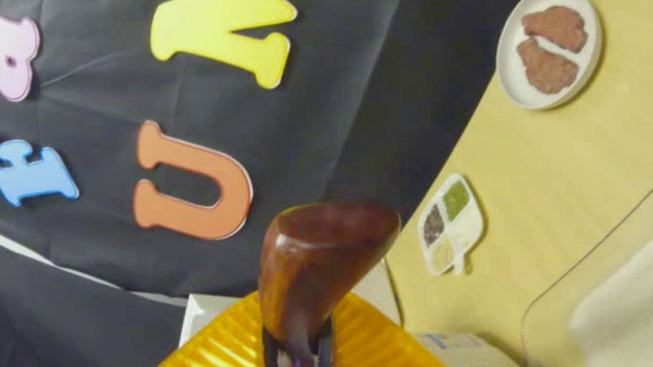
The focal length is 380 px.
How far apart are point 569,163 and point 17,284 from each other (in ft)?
4.245

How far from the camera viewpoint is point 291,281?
0.283 ft

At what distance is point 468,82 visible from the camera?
0.678 meters

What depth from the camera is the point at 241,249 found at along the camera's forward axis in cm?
94.1

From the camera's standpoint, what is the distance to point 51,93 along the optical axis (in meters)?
0.699

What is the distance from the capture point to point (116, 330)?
32.69 inches

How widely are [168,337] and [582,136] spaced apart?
3.361 feet

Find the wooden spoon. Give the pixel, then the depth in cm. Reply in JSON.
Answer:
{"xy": [312, 270], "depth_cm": 8.2}

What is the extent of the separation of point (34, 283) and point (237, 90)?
84.2 centimetres

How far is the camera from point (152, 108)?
736 mm

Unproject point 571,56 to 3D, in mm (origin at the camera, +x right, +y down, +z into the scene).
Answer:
(347, -183, 407)

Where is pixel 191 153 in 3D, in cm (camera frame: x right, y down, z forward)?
(-30.0, -7.2, 79.1)

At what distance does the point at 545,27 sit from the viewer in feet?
1.456

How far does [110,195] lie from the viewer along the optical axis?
2.784 feet

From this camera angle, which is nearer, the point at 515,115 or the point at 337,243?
the point at 337,243

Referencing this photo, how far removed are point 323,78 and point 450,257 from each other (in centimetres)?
44.6

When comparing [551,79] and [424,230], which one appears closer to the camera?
[551,79]
